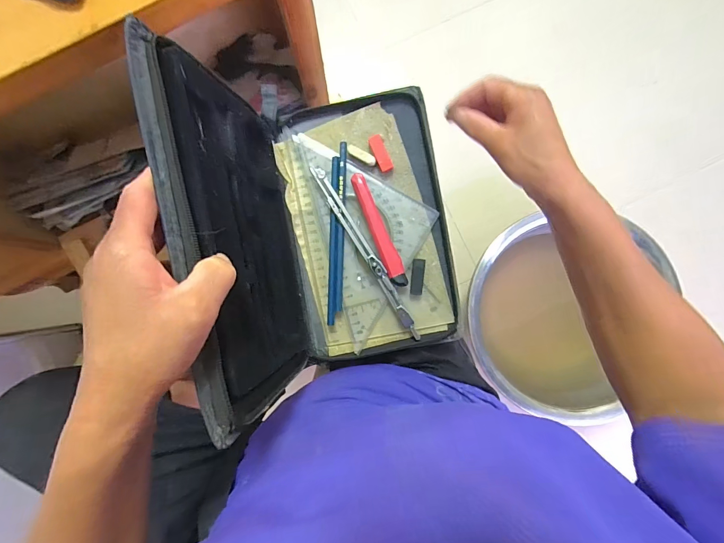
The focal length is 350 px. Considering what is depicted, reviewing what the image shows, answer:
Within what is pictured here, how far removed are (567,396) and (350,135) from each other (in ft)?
2.201

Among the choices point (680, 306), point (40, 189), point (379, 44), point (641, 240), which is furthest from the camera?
point (379, 44)

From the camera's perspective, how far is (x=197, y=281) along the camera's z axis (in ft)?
0.621

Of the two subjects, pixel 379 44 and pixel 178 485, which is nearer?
pixel 178 485

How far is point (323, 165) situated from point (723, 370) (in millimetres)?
370

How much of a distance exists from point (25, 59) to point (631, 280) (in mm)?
515

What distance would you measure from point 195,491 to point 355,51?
127.6 cm

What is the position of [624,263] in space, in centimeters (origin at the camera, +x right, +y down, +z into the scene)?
(20.1, -0.6, 26.8)

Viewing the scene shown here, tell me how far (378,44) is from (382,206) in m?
1.074

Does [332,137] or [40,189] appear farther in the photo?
[40,189]

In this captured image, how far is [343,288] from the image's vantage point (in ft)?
1.229

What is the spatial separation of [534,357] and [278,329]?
633 mm

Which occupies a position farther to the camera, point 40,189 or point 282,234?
point 40,189

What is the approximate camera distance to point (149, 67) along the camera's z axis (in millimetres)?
213

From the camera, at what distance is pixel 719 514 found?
173 mm

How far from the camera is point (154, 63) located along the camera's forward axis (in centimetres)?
21.2

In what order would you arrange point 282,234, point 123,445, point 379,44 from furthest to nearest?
point 379,44 → point 282,234 → point 123,445

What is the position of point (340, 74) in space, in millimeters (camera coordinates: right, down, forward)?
(-74, -685, 1214)

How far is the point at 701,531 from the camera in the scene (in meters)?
0.168

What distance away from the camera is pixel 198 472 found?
36.8 centimetres

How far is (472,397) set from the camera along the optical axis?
36.3 centimetres

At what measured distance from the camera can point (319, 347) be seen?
0.380 metres

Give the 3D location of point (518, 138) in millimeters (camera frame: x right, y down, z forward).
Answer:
(128, -109, 285)
